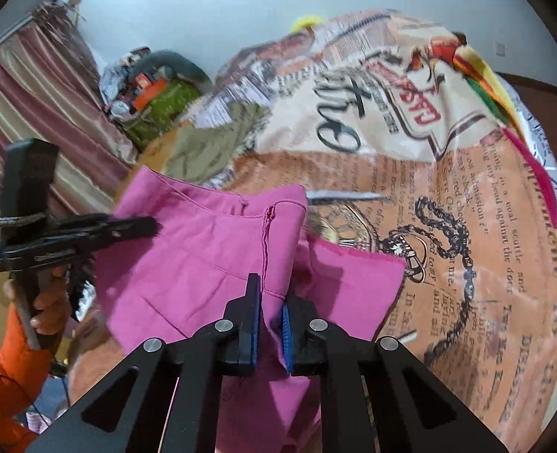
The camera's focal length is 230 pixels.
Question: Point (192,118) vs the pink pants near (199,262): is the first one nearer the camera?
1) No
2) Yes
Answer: 1

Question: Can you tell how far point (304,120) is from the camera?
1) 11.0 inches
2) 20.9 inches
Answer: 1

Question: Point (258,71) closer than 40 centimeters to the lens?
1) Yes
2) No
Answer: 2

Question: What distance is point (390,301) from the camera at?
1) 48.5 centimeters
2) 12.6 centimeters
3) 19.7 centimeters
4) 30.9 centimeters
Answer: 2

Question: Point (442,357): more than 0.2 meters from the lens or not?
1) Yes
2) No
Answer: 2

